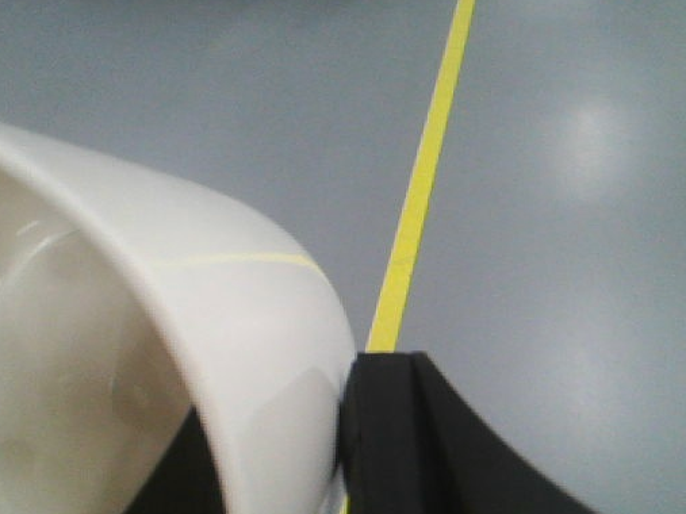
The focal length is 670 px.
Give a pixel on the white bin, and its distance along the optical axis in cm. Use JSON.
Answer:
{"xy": [89, 365], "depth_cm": 16.0}

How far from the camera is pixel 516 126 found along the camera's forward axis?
1730mm

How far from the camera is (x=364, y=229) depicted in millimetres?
1502

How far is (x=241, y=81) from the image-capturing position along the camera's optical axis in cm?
190.5

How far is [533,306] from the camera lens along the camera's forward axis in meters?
1.35

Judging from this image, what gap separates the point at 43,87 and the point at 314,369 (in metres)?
2.08

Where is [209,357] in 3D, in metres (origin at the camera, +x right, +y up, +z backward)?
(-0.018, -0.013, -0.089)

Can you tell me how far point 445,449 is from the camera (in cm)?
8.9

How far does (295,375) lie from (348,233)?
4.558 ft

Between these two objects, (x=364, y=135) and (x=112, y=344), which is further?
(x=364, y=135)

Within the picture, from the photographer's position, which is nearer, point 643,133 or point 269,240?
point 269,240

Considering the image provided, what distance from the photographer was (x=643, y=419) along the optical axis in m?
1.20

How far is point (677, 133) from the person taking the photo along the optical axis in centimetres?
170.0

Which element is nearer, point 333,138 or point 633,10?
point 333,138

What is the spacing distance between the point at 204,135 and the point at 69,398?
1.65 m

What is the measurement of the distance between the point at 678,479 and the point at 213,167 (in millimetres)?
1175

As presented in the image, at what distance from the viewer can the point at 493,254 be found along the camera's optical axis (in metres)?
1.45

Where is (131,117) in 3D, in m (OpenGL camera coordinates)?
(-0.587, 0.389, -1.805)
